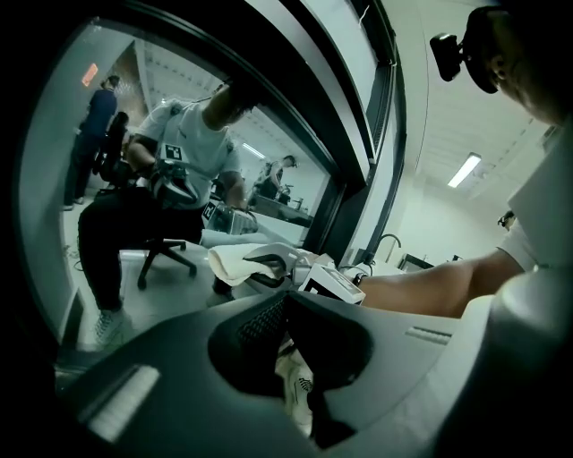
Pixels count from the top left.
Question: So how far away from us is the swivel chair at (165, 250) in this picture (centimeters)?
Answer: 77.8 cm

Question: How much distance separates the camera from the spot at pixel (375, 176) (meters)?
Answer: 0.473 m

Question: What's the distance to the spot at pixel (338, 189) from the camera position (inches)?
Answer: 21.3 in

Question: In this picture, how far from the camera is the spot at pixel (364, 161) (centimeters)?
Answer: 38.6 cm

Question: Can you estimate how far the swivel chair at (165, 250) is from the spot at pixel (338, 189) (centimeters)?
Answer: 116.8 cm

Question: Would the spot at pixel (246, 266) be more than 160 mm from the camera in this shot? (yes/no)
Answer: yes

